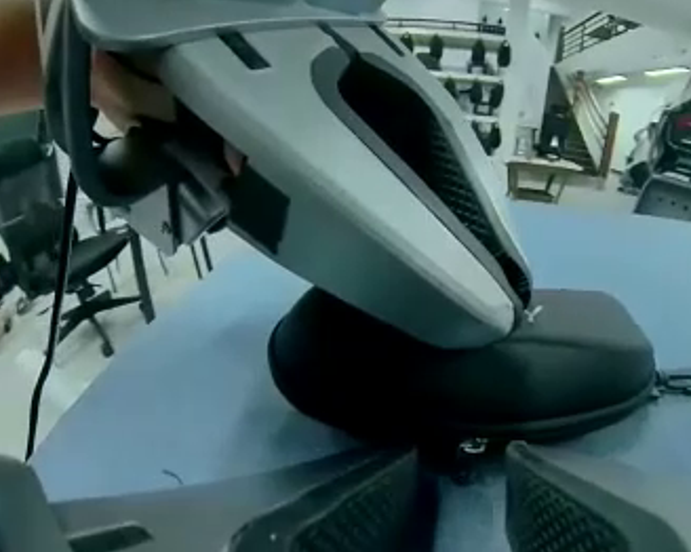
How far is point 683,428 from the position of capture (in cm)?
9.1

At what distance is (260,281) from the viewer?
0.307 metres

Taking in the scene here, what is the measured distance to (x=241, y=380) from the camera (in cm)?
19.4

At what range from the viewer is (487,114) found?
2934 millimetres

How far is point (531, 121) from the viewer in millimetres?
4401

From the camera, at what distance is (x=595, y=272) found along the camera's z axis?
0.249 m

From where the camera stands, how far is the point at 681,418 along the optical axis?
96 millimetres

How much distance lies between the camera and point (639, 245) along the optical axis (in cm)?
29.6
